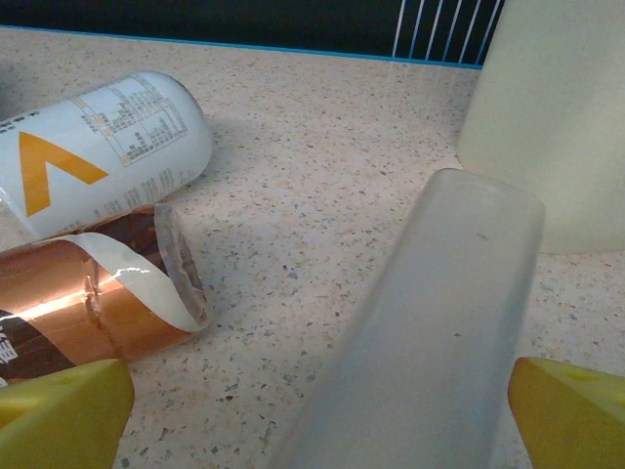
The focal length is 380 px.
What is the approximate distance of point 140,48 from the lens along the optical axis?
379 millimetres

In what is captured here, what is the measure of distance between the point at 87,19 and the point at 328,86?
299 mm

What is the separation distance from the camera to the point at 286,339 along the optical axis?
0.179 m

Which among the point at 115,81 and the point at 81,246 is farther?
the point at 115,81

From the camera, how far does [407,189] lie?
0.255 meters

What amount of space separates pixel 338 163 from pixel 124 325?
7.21 inches

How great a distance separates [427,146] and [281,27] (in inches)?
9.25

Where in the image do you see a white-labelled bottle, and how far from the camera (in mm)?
(98, 147), 175 mm

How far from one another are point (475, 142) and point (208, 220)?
0.179 meters

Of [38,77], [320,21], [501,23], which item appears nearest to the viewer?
[501,23]

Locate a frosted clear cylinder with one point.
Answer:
(439,313)

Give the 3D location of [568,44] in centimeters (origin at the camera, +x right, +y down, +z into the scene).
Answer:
(11.4, -8.6, 16.8)

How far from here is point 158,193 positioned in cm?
20.8

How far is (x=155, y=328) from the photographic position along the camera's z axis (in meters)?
0.132

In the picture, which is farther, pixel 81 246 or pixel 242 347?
pixel 242 347

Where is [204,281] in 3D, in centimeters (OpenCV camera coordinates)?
(-5.7, 2.3, 19.8)

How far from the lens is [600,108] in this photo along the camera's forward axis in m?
0.162

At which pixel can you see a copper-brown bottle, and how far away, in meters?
(88,303), 0.123 meters

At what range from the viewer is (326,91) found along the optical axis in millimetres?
339

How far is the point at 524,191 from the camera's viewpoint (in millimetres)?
211
